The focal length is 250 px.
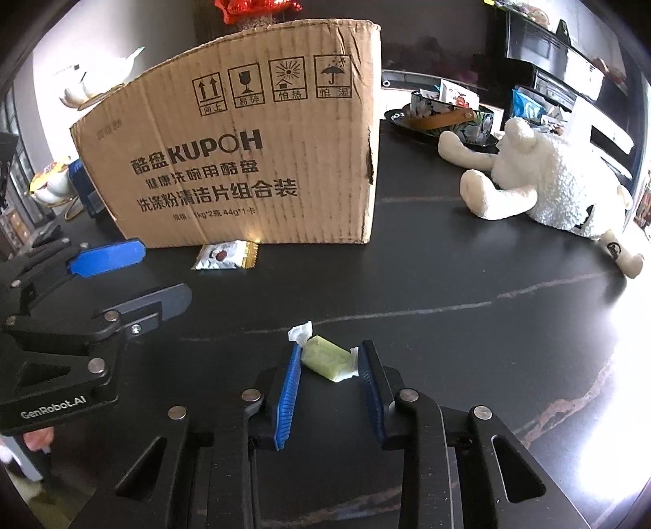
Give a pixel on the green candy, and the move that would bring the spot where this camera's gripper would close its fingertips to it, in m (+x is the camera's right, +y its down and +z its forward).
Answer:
(328, 358), offset (-0.002, 0.003, -0.008)

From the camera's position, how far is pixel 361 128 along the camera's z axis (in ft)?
0.364

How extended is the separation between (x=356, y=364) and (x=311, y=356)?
0.023m

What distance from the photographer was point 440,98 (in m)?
0.281

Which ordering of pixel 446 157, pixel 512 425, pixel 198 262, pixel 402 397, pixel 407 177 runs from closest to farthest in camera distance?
pixel 402 397
pixel 512 425
pixel 198 262
pixel 407 177
pixel 446 157

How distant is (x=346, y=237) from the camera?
6.98 inches

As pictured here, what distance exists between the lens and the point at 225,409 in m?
0.066

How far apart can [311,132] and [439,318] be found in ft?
0.428

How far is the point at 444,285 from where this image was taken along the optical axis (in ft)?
0.522

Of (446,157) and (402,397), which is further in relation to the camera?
(446,157)

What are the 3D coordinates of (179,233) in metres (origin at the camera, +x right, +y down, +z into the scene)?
(-0.125, -0.039, 0.180)

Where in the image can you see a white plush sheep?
(545, 187)

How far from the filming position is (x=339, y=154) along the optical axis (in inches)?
4.92

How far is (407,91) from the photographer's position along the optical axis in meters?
0.933

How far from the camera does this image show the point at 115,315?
74mm

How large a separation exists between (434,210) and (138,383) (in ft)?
0.904

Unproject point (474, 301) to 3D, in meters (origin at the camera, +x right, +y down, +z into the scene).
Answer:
(0.098, 0.015, 0.149)

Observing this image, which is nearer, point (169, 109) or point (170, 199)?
point (169, 109)

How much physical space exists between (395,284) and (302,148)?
10.2 centimetres
